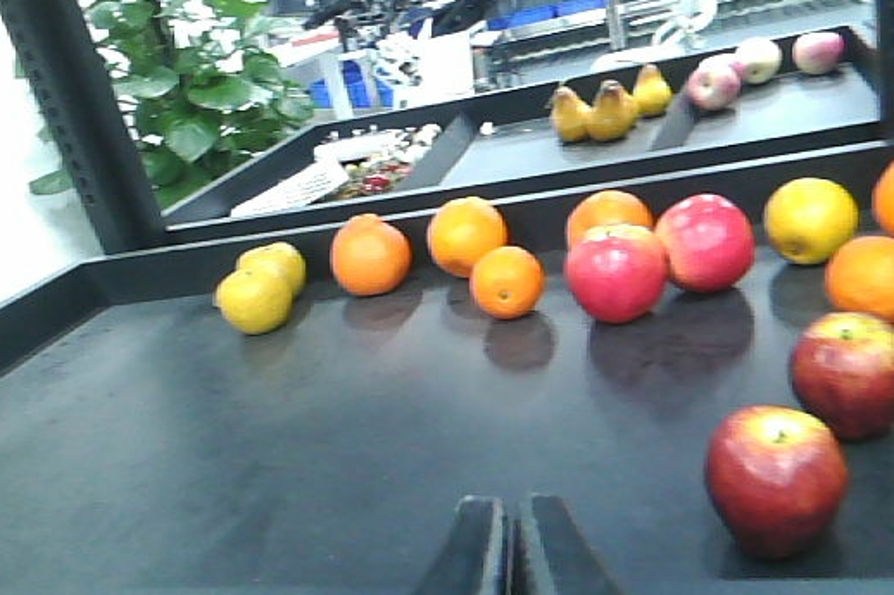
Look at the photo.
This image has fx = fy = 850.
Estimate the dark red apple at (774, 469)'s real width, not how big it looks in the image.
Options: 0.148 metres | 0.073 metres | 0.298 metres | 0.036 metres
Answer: 0.073 metres
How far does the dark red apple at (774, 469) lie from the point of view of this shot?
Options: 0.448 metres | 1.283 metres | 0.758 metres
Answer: 0.448 metres
